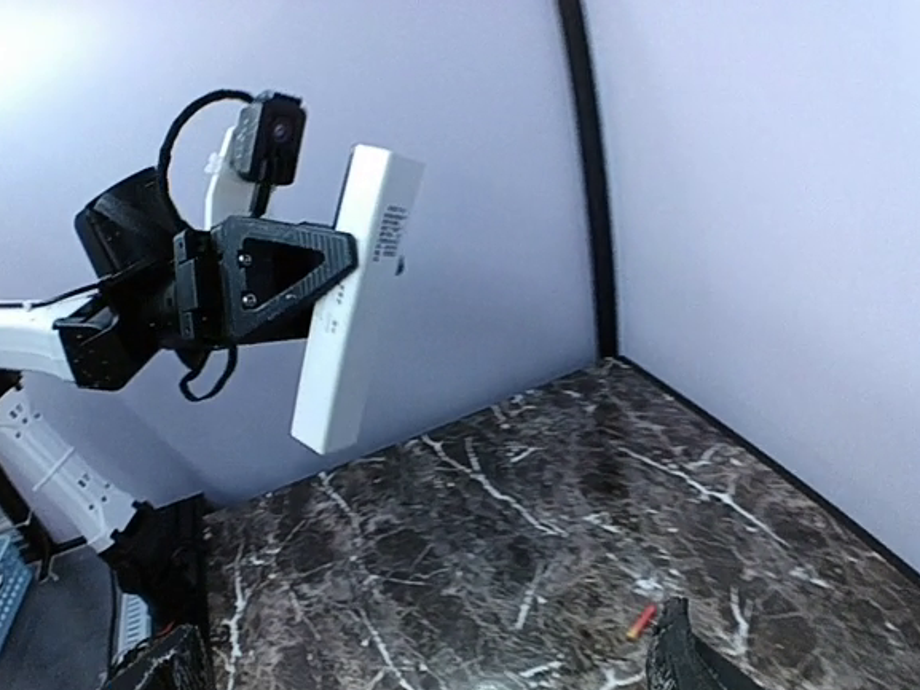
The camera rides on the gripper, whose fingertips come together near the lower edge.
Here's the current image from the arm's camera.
| up-down alignment to the remote, tool frame | 1.4 cm up |
| the remote lateral offset from jaws | 3.6 cm to the left |
| the remote distance along gripper axis | 17.6 cm |
